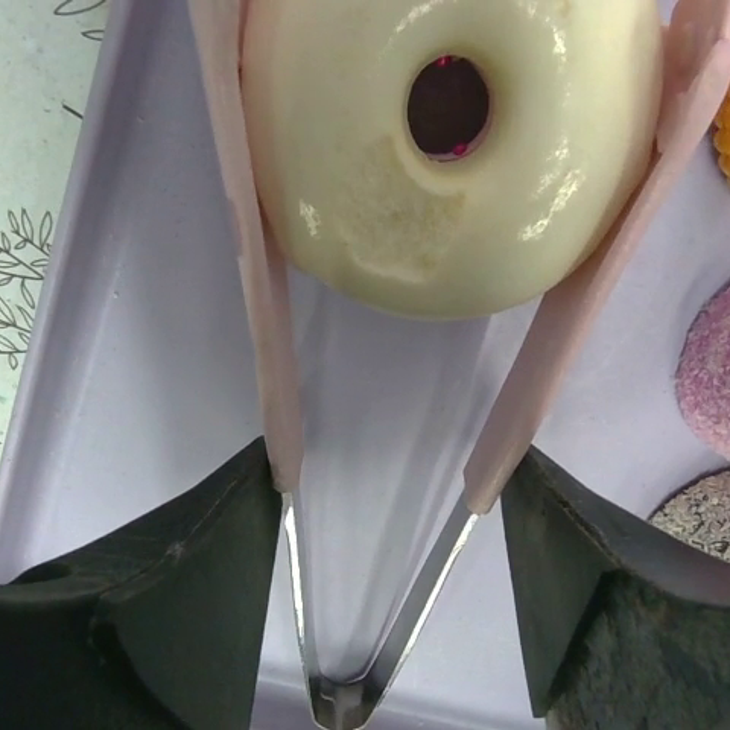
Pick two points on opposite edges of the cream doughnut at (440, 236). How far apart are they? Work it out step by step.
Actual size: about 6.1 cm
Edge pixels: (253, 159), (647, 159)
Size in pixels = 647 - 253 = 394 px
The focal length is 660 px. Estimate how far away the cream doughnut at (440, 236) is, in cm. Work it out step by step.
Distance from the camera = focal length * actual size / size in pixels = 660 * 6.1 / 394 = 10.2 cm
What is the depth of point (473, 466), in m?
0.14
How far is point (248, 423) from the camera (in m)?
0.15
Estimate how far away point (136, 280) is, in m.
0.13
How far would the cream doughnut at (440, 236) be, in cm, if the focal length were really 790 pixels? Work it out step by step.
Distance from the camera = focal length * actual size / size in pixels = 790 * 6.1 / 394 = 12.2 cm
